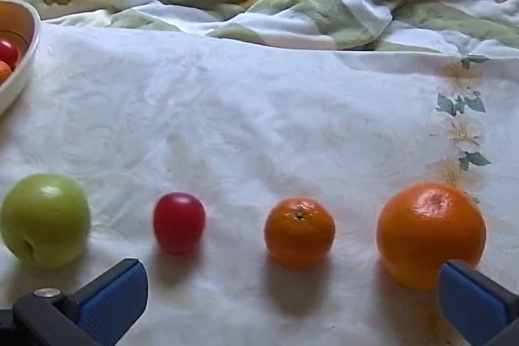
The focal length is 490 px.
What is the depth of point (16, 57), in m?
0.355
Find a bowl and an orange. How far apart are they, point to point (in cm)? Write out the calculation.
Bowl: at (14, 21), depth ≈ 38.7 cm
Orange: at (431, 223), depth ≈ 22.2 cm
Difference across the image ≈ 35.5 cm
Depth difference = 38.7 - 22.2 = 16.5 cm
Straight-line distance = sqrt(difference across the image^2 + depth difference^2) = sqrt(35.5^2 + 16.5^2) = 39.1 cm
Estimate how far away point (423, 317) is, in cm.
23.1
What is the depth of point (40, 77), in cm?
36.0
